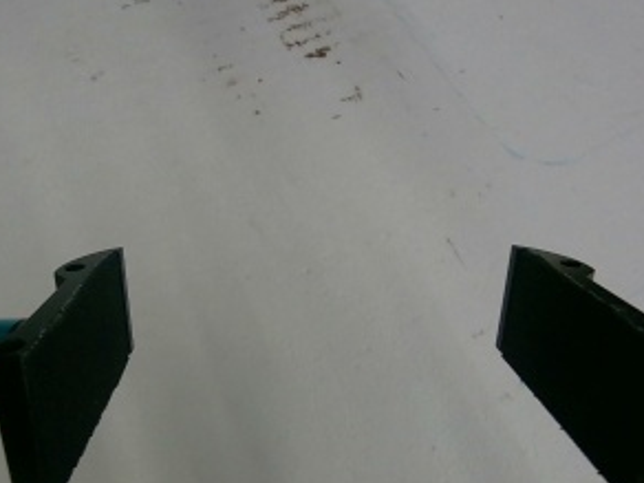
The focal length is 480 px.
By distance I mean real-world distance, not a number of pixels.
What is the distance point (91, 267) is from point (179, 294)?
0.371 feet

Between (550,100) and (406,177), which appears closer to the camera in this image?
(406,177)

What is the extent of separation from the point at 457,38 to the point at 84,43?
0.701ft

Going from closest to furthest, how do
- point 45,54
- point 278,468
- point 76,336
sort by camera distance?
point 76,336 < point 278,468 < point 45,54

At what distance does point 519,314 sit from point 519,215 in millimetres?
166

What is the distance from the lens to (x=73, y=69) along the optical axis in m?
0.23

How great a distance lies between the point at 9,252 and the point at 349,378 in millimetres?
149

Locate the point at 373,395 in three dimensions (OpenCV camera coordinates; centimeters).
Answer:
(2.0, 6.3, 19.7)

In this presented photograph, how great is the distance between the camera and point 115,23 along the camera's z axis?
244mm

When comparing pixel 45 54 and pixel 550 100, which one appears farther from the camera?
pixel 550 100

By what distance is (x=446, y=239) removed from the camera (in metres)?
0.24

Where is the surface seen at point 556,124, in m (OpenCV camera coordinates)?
(0.131, -0.066, 0.287)

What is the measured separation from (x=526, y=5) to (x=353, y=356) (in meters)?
0.26

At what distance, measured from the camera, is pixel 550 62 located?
30.8cm

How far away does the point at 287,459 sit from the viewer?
0.587ft

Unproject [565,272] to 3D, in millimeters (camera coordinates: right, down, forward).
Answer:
(43, 5, 90)

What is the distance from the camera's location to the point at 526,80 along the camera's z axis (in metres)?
0.30

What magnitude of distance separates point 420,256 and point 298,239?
2.27 inches

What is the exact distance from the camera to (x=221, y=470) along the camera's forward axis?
0.563 feet

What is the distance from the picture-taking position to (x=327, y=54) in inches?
10.61

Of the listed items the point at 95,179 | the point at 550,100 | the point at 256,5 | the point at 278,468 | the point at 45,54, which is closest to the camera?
the point at 278,468

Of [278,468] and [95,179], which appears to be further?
[95,179]

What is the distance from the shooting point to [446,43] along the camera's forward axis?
0.29 m
